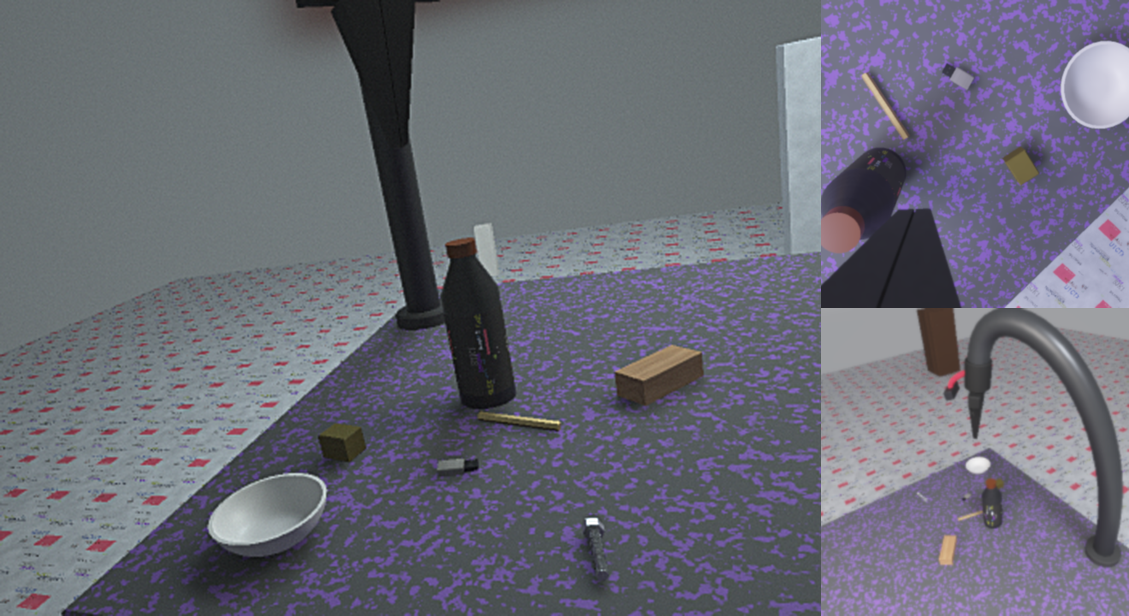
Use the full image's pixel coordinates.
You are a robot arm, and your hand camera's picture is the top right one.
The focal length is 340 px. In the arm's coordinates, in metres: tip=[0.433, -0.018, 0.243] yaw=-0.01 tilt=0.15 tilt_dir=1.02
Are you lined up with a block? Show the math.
Block: at (1020, 165)
Spot straight below the gripper: (933, 129)
Error right in the picture ≈ 0.097 m
Error up in the picture ≈ -0.042 m
Picture right, in the arm's axes = (cos(yaw), sin(yaw)) = (cos(-0.01), sin(-0.01)) = (1.000, -0.010)
Picture up, in the arm's axes = (-sin(yaw), cos(yaw)) = (0.010, 1.000)
Move = error right × picture right + error up × picture up = 0.097 × (1.000, -0.010) + (-0.042) × (0.010, 1.000) = (0.097, -0.043) m
Goal = tip + move = (0.433, -0.018) + (0.097, -0.043) = (0.530, -0.061) m
Distance to move = √(0.097² + (-0.043)²) = 0.106 m
Lined up (within 0.02 m)? 0.106 ≥ 0.02, so no
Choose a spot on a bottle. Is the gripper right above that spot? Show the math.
Bottle: at (860, 199)
Spot straight below the gripper: (933, 129)
Error right in the picture ≈ -0.054 m
Error up in the picture ≈ -0.034 m
Picture right, in the arm's axes = (cos(yaw), sin(yaw)) = (cos(-0.01), sin(-0.01)) = (1.000, -0.010)
Picture up, in the arm's axes = (-sin(yaw), cos(yaw)) = (0.010, 1.000)
Move = error right × picture right + error up × picture up = -0.054 × (1.000, -0.010) + (-0.034) × (0.010, 1.000) = (-0.054, -0.033) m
Goal = tip + move = (0.433, -0.018) + (-0.054, -0.033) = (0.379, -0.051) m
Distance to move = √((-0.054)² + (-0.033)²) = 0.063 m
Lined up (within 0.02 m)? 0.063 ≥ 0.02, so no
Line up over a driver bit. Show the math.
Driver bit: at (885, 105)
Spot straight below the gripper: (933, 129)
Error right in the picture ≈ -0.050 m
Error up in the picture ≈ 0.030 m
Picture right, in the arm's axes = (cos(yaw), sin(yaw)) = (cos(-0.01), sin(-0.01)) = (1.000, -0.010)
Picture up, in the arm's axes = (-sin(yaw), cos(yaw)) = (0.010, 1.000)
Move = error right × picture right + error up × picture up = -0.050 × (1.000, -0.010) + 0.030 × (0.010, 1.000) = (-0.050, 0.030) m
Goal = tip + move = (0.433, -0.018) + (-0.050, 0.030) = (0.383, 0.012) m
Distance to move = √((-0.050)² + 0.030²) = 0.058 m
Already lined up (within 0.02 m)? 0.058 ≥ 0.02, so no
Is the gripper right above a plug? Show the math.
Plug: at (958, 75)
Spot straight below the gripper: (933, 129)
Error right in the picture ≈ 0.031 m
Error up in the picture ≈ 0.060 m
Picture right, in the arm's axes = (cos(yaw), sin(yaw)) = (cos(-0.01), sin(-0.01)) = (1.000, -0.010)
Picture up, in the arm's axes = (-sin(yaw), cos(yaw)) = (0.010, 1.000)
Move = error right × picture right + error up × picture up = 0.031 × (1.000, -0.010) + 0.060 × (0.010, 1.000) = (0.032, 0.060) m
Goal = tip + move = (0.433, -0.018) + (0.032, 0.060) = (0.465, 0.042) m
Distance to move = √(0.032² + 0.060²) = 0.068 m
Lined up (within 0.02 m)? 0.068 ≥ 0.02, so no
